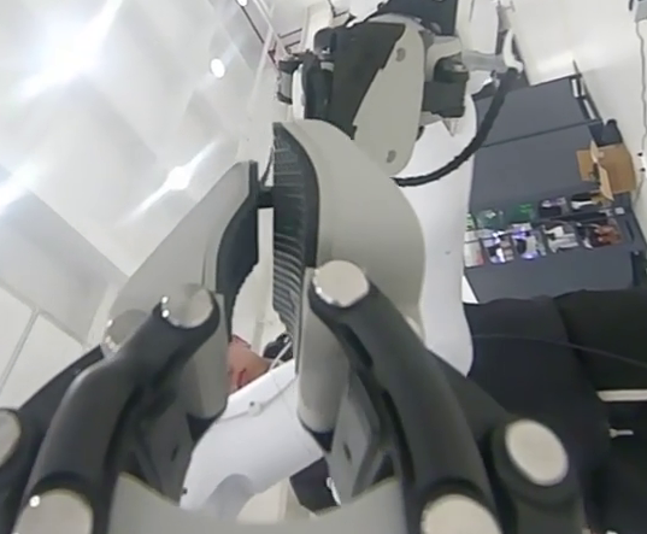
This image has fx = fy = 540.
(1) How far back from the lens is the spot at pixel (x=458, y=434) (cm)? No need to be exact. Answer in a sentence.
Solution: That's 8 cm.
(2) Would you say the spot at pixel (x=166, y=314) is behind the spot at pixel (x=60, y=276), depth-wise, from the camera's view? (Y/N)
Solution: N.
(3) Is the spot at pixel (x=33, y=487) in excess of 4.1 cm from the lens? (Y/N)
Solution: Y.
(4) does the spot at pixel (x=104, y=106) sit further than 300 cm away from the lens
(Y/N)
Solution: Y.
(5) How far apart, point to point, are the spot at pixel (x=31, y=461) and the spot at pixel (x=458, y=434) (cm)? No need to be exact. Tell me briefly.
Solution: Looks like 6 cm.
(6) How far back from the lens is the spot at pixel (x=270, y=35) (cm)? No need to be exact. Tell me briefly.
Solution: Somewhere near 663 cm.
